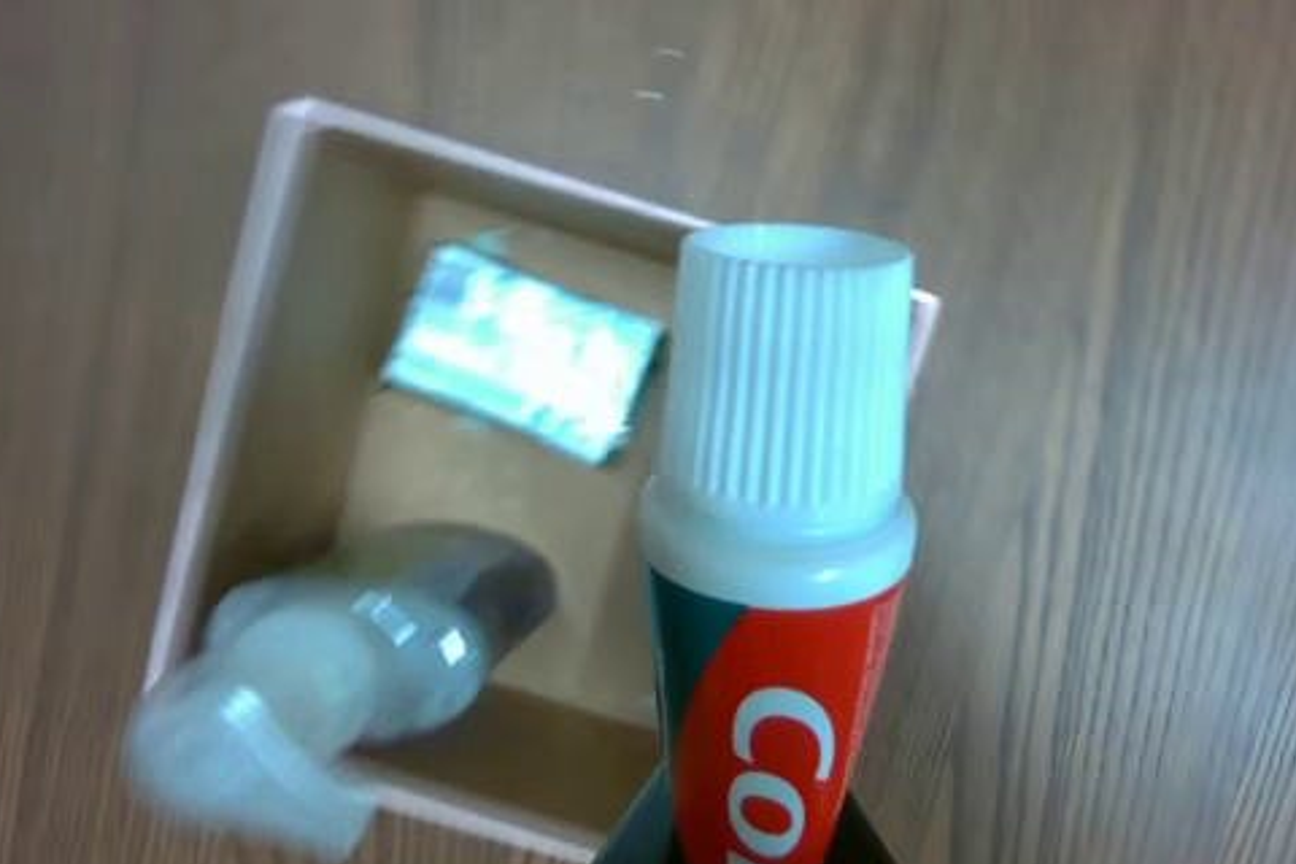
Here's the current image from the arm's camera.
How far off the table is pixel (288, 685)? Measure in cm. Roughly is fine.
Approximately 13 cm.

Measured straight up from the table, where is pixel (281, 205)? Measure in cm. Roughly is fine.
Approximately 10 cm.

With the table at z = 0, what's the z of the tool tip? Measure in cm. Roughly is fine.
Approximately 25 cm.

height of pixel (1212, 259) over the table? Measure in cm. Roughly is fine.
Approximately 0 cm.

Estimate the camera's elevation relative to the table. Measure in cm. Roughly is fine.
Approximately 34 cm.

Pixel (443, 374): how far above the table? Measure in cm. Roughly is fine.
Approximately 3 cm.

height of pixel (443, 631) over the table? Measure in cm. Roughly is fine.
Approximately 10 cm.

